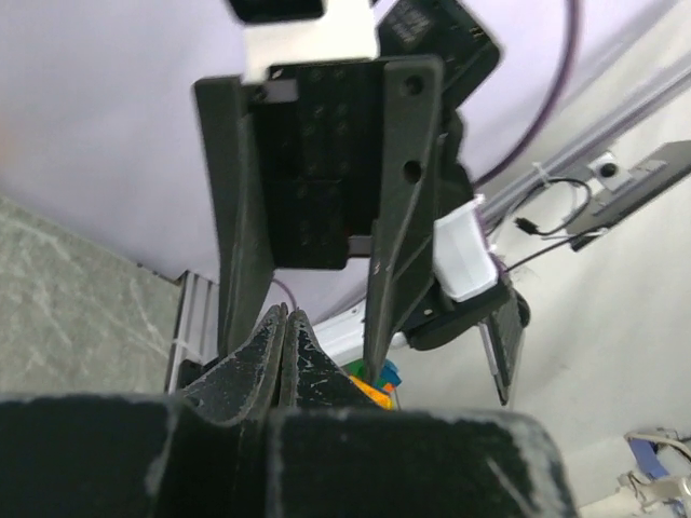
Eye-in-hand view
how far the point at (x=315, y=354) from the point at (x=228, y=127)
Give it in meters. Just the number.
0.130
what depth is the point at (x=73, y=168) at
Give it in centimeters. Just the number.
66.4
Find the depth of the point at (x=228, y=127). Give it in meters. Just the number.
0.197
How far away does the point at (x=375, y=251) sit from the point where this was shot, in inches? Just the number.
7.2
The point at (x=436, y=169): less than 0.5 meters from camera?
Yes
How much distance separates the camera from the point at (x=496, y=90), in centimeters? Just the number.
72.9
